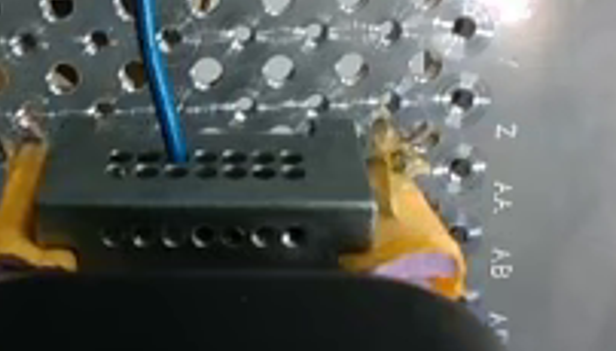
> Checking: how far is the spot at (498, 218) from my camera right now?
0.275 m
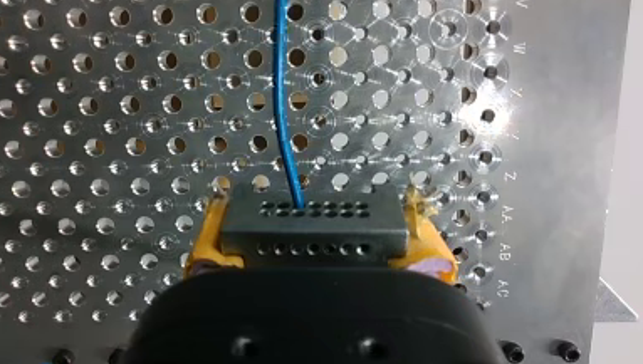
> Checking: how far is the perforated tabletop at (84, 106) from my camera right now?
0.249 m
